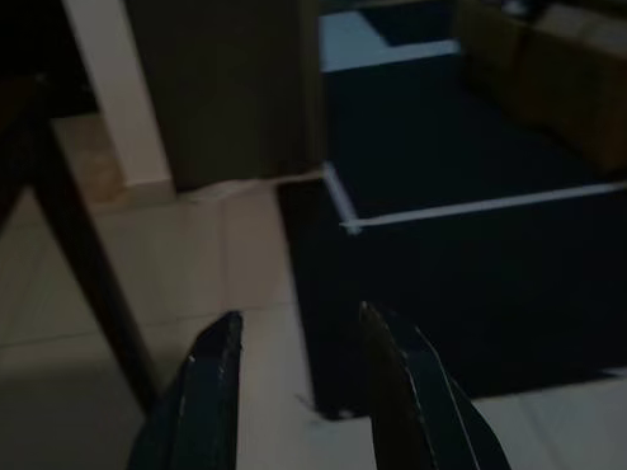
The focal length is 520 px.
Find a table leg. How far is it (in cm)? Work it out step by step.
Location: (52, 181)
Endpoints: (75, 275), (108, 261)
Apparent size = √((108 − 75)² + (275 − 261)²) = 36 px
Physical size ≈ 4.8 cm
Depth = focal length × physical size ÷ apparent size = 520 × 4.8 ÷ 36 = 69.3 cm
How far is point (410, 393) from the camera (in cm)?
7.9
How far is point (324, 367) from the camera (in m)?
1.064
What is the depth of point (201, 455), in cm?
6.9
